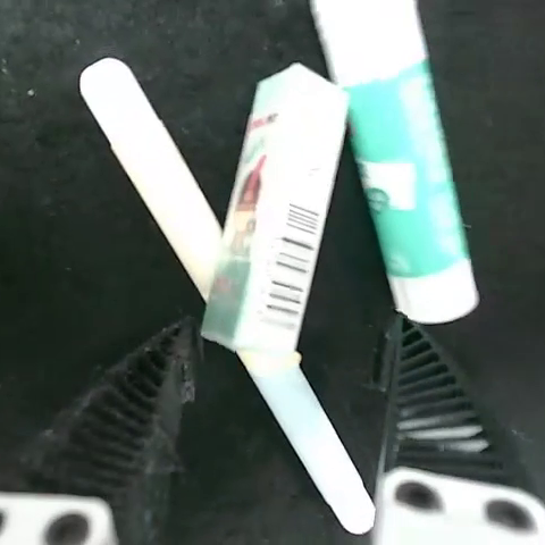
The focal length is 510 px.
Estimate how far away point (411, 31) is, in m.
0.107
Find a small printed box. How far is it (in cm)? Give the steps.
Position in the image: (276, 217)
Edge pixels: (246, 350), (308, 70)
Apparent size = √((308 - 246)² + (350 - 70)²) = 287 px
Actual size ≈ 5.8 cm
Depth = focal length · actual size / apparent size = 510 · 5.8 / 287 = 10.3 cm
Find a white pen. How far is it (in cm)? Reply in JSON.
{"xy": [157, 170], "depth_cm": 11.4}
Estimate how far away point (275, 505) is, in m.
0.144
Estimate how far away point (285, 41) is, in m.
0.114
